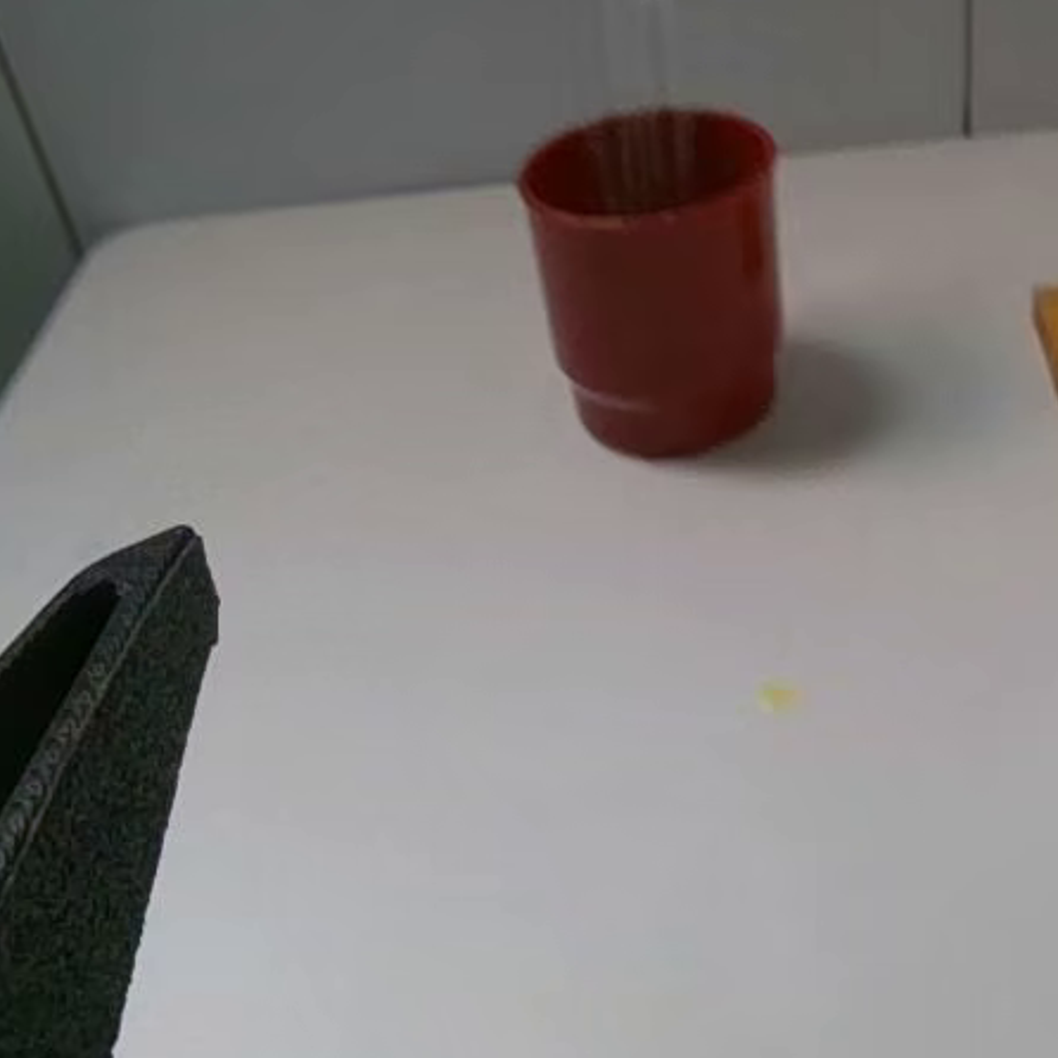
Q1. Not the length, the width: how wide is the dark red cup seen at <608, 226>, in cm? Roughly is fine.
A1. Roughly 7 centimeters.

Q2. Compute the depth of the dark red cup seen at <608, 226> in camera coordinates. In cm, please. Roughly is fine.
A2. I'd say 45 centimeters.

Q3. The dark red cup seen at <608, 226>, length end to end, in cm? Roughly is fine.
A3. Best guess, 12 centimeters.

